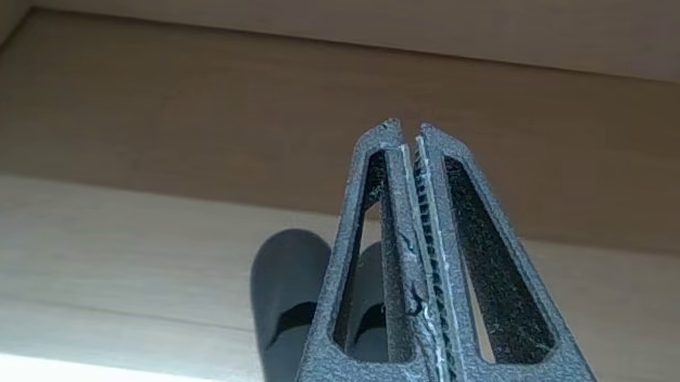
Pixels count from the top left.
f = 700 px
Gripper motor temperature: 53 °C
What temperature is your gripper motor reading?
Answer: 53 °C
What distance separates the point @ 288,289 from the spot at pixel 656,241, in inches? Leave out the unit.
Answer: 20
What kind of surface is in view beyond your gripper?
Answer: A pale, wood-like surface
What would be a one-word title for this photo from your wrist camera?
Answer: Gripper
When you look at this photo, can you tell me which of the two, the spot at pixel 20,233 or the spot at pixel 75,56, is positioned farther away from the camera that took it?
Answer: spot at pixel 75,56
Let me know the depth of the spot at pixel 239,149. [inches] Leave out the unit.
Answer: 40
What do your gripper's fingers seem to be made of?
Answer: Textured grey plastic
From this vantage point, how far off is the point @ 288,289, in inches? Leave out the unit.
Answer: 31
